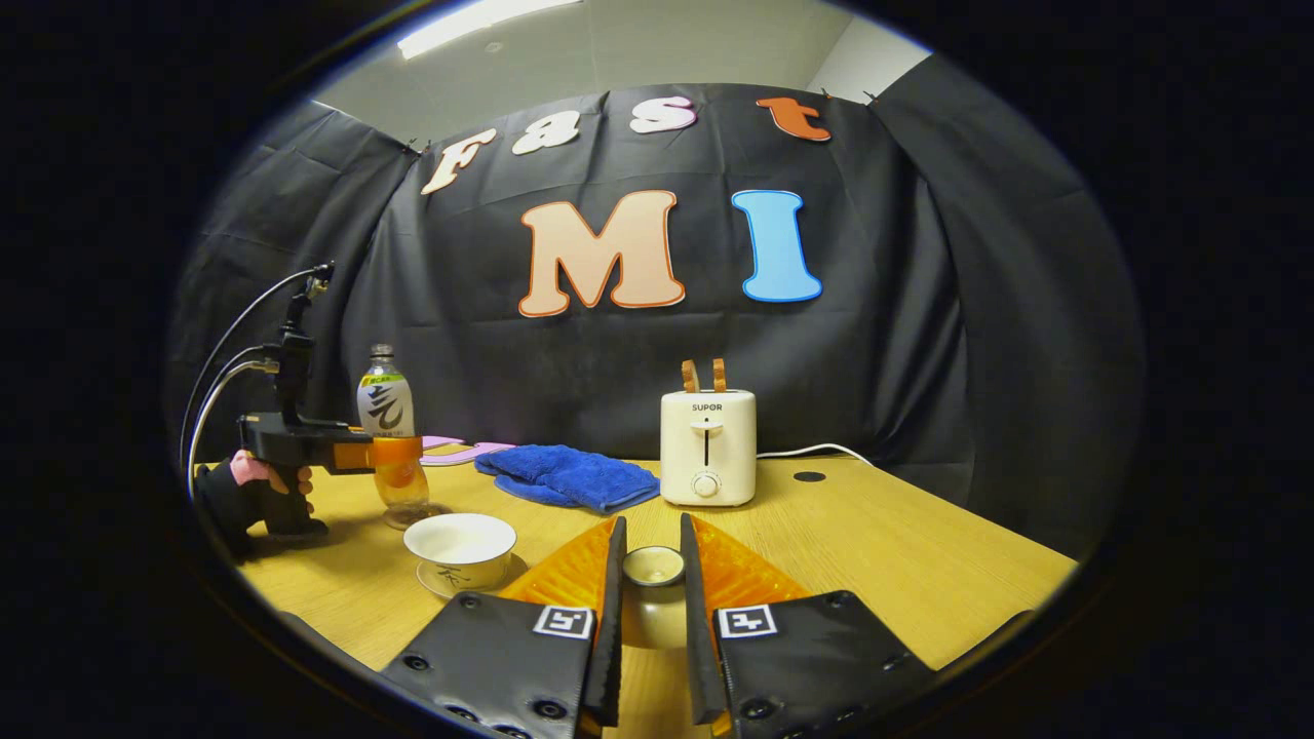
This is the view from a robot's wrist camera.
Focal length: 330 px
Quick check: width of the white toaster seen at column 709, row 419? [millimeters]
The physical width of the white toaster seen at column 709, row 419 comes out to 128 millimeters.
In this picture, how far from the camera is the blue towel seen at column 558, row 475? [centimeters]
The distance from the camera to the blue towel seen at column 558, row 475 is 47.8 centimeters.
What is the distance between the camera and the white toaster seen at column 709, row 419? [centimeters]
The white toaster seen at column 709, row 419 lies at roughly 40.6 centimeters from the camera.
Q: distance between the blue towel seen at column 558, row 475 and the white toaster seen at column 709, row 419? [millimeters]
The distance of the blue towel seen at column 558, row 475 from the white toaster seen at column 709, row 419 is about 260 millimeters.
